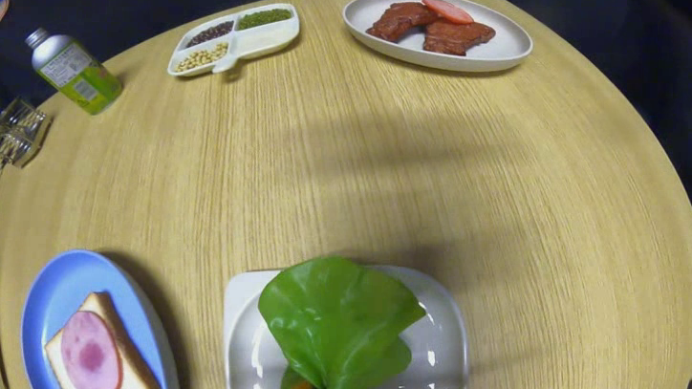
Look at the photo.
Checking: how far is point <232, 203> from my camera right now? -> 21.7 cm
Kindly provide the distance between point <326, 183> and the white oval dish near <503, 48>. -> 26.2 cm
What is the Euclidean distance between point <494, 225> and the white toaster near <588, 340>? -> No white toaster in view
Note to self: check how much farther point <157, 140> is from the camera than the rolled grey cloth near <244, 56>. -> Not in this picture
At which pixel can you see the blue oval plate, and how far away, in cm? -> <68, 287>, 18.2 cm
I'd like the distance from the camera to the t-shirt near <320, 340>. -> Not in view
